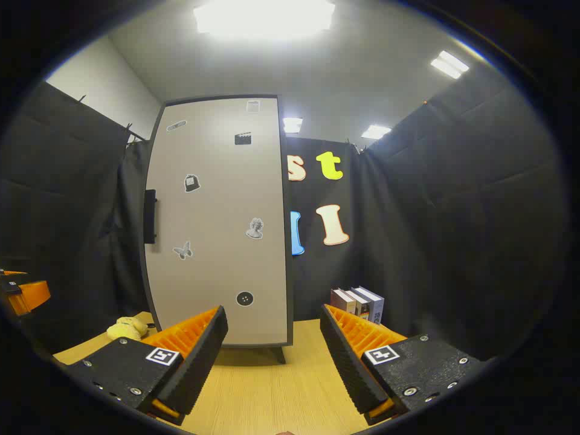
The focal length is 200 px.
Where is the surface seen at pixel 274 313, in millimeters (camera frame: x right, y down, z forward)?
(-33, 264, 416)

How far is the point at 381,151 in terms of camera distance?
1.142 metres

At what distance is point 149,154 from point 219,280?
16.61 inches

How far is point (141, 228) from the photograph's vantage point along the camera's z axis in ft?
1.205

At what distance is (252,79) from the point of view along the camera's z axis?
186.5 centimetres

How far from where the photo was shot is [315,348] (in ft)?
1.654

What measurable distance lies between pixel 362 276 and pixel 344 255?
0.191 metres

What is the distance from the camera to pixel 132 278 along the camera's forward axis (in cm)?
87.7

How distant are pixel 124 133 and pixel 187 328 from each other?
5.892ft

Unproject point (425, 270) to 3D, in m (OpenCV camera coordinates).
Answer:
(0.636, 0.270, 0.714)

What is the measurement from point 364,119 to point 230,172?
10.741 feet

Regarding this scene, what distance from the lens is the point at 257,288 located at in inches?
16.58

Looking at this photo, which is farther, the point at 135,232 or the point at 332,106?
the point at 332,106

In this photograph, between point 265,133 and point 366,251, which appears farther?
point 366,251

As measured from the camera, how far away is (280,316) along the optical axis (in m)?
0.416

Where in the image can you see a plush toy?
(126,328)

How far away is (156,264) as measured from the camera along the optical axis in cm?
37.4

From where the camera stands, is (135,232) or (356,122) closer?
(135,232)
